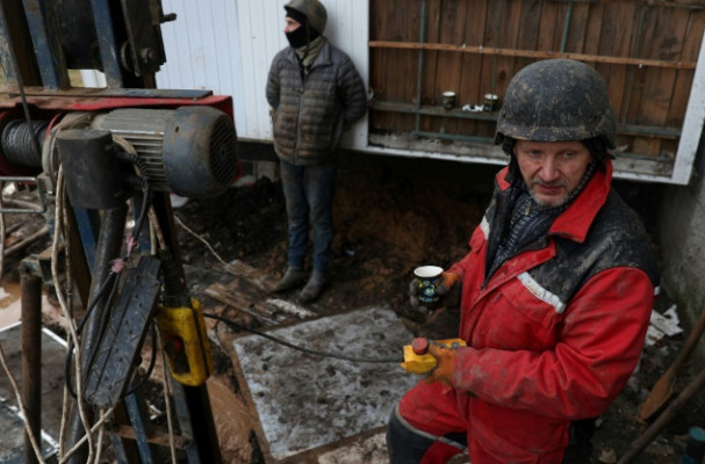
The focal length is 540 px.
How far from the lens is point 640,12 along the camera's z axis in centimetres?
407

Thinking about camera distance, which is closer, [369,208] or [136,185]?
[136,185]

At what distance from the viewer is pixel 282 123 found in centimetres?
479

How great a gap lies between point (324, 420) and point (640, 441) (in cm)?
198

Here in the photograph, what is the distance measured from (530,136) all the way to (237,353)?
3210 millimetres

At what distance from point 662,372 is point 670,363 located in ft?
0.39

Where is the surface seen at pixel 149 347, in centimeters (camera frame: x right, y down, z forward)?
(-157, 89, 432)

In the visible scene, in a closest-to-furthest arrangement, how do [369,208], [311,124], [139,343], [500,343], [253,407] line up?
[139,343] → [500,343] → [253,407] → [311,124] → [369,208]

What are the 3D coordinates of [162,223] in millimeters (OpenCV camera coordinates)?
(-646, -31, 1884)

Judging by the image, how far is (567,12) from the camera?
4.24 metres

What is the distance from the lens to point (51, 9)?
1706 millimetres

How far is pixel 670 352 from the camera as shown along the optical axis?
410 cm

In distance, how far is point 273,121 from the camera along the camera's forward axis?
16.5ft

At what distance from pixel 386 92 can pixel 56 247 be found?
12.6 feet

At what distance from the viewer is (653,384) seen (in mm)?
3867

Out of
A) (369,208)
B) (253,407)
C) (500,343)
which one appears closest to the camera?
(500,343)

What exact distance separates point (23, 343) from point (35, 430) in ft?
1.24

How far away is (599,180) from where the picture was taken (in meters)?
1.97

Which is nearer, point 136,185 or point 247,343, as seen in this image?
point 136,185

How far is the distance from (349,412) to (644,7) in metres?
3.76

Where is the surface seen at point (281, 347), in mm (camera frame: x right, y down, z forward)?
(-566, 928, 4436)

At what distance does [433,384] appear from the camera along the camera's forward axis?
2.56m
